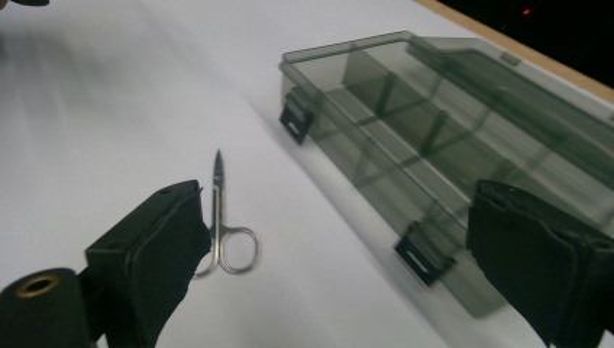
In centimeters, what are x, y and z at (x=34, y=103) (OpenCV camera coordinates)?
(-18.8, -4.9, 21.5)

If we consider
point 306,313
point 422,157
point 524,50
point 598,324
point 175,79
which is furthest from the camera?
point 524,50

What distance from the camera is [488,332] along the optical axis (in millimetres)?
150

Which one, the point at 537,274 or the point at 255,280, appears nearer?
the point at 537,274

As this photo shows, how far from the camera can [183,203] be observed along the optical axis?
0.079m

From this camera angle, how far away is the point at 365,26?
0.372 metres

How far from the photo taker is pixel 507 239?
0.258 feet

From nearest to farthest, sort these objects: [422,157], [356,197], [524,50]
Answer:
[356,197]
[422,157]
[524,50]

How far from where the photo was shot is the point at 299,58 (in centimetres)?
22.6

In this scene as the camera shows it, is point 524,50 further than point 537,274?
Yes

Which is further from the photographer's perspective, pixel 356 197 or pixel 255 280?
pixel 356 197

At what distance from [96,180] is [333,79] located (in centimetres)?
18.7

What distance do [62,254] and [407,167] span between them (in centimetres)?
20.4

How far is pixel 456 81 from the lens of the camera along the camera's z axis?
0.254m

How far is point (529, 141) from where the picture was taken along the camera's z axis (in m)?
0.222

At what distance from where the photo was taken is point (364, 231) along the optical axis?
0.592 ft

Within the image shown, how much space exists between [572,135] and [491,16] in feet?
4.771

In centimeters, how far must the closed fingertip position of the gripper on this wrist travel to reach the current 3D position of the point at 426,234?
6.3

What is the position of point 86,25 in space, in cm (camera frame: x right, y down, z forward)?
(-20.6, -14.0, 29.2)

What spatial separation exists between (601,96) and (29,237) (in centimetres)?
54.1

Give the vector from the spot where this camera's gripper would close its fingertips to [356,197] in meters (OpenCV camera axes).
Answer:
(0.023, 0.006, 0.084)

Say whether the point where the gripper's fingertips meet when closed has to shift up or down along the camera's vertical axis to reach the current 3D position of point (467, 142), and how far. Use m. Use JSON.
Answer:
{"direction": "up", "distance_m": 0.028}

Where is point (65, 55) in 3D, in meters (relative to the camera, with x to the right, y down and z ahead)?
(-0.197, -0.098, 0.256)

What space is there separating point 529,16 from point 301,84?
2.036 metres

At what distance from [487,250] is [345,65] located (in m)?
0.207

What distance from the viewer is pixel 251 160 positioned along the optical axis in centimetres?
20.6

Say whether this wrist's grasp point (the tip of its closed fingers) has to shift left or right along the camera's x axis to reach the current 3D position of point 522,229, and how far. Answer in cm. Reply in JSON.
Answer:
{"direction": "right", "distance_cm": 4.2}
